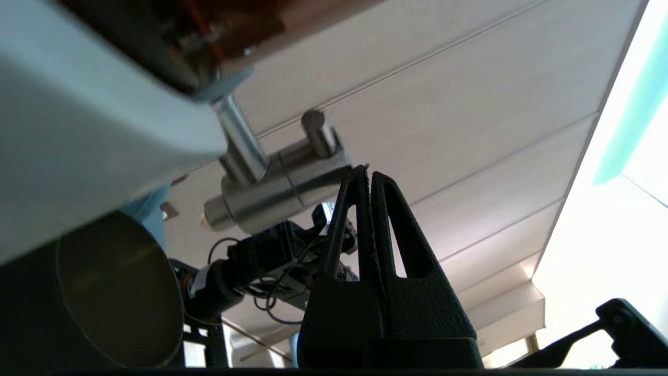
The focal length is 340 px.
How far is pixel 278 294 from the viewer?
0.537m

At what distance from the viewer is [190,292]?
53.0 centimetres

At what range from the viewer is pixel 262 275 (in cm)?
49.4

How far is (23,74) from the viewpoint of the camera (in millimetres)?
63
